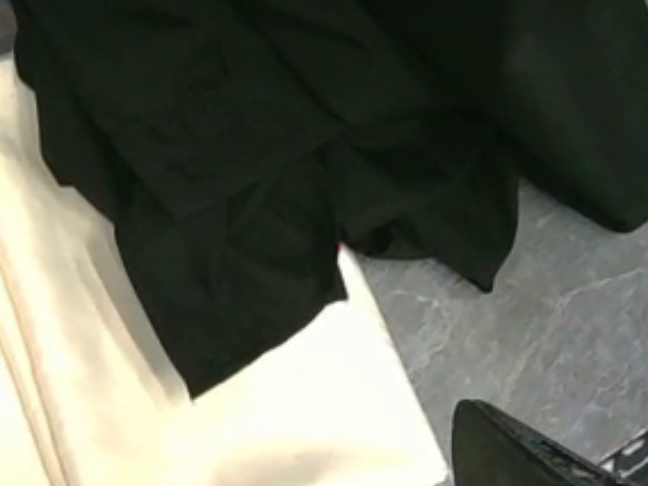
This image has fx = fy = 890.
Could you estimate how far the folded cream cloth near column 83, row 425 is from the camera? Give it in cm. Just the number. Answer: 33.4
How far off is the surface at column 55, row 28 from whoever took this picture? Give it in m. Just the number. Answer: 0.346
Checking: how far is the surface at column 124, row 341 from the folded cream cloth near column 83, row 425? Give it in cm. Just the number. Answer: 3.9
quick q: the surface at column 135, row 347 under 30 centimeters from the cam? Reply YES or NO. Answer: NO.
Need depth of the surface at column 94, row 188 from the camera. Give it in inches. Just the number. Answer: 13.8
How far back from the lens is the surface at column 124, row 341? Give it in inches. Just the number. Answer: 13.9
